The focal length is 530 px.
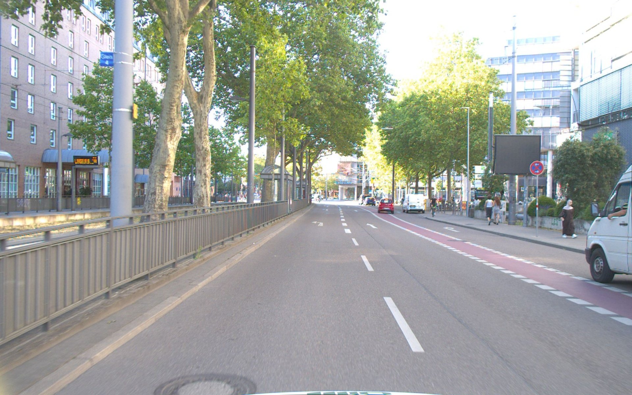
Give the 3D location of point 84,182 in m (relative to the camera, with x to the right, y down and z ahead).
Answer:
(-28.68, -1.36, 64.39)

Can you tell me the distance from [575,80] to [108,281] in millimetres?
42684

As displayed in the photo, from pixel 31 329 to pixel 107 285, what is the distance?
5.47 ft

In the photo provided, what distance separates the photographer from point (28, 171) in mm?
52109

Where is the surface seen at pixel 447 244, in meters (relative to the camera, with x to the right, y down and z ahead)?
(4.56, 1.73, 19.13)

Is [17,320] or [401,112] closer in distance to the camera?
[17,320]

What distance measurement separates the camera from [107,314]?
20.0 feet

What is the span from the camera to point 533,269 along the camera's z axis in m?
12.8

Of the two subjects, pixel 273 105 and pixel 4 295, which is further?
pixel 273 105

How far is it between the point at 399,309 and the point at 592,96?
36.7 meters

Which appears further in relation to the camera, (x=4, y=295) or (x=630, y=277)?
(x=630, y=277)

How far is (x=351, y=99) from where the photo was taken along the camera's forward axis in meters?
43.4

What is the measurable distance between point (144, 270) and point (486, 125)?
5514 cm

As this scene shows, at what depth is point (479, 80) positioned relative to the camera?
189ft

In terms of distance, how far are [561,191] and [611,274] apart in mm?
15917

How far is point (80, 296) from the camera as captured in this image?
5.67 metres

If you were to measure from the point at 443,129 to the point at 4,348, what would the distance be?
2544 inches

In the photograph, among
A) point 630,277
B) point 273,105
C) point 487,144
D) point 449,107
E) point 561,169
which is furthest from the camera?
point 449,107

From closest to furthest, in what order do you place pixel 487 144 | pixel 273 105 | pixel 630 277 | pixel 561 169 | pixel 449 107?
pixel 630 277 → pixel 561 169 → pixel 273 105 → pixel 487 144 → pixel 449 107

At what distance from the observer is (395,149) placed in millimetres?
65873

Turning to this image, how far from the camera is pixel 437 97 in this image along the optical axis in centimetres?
5941

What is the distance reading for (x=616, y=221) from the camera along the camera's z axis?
10.4 m

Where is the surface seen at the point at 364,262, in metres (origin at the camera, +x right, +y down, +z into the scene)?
(1.06, 1.60, 13.13)
